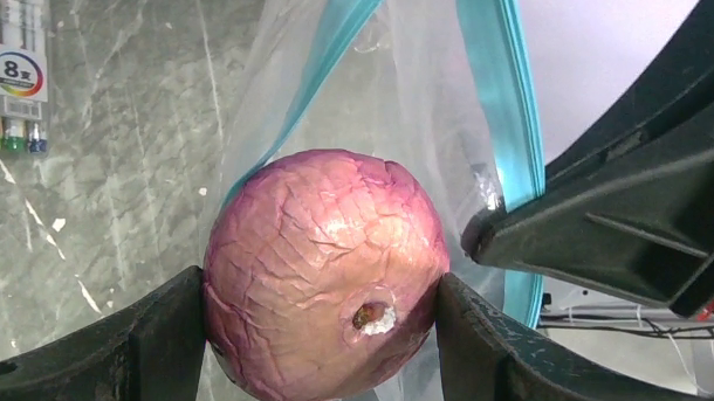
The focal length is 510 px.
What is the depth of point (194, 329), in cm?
12.5
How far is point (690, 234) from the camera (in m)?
0.166
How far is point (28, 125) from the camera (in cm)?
29.3
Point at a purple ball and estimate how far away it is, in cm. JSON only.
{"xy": [324, 274], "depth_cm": 12.1}
